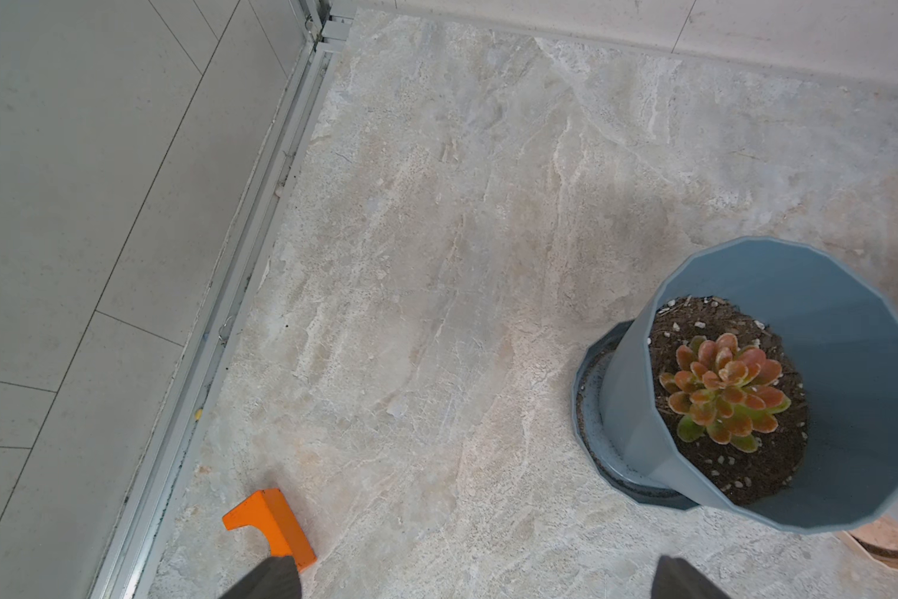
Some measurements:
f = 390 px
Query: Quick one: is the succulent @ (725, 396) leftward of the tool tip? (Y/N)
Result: N.
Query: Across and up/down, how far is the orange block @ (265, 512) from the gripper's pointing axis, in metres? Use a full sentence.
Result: The alignment correction needed for the orange block @ (265, 512) in the tool frame is 0.141 m left and 0.125 m down.
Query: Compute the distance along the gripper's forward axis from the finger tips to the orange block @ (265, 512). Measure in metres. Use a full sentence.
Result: Measured along the approach axis, the fingertips are short of the orange block @ (265, 512) by 0.128 m.
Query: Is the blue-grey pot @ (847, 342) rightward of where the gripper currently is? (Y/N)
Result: Y.
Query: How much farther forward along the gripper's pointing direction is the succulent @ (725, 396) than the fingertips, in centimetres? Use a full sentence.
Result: Ignoring sideways offset, the succulent @ (725, 396) is ahead of the fingertips along the approach axis by 12.3 cm.
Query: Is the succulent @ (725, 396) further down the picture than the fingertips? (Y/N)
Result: N.
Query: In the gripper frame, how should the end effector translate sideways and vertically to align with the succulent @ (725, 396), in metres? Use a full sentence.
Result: Aligning the claw with the succulent @ (725, 396) in the tool frame takes 0.140 m right and 0.035 m down.
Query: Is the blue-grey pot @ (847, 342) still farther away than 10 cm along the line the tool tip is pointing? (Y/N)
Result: Y.
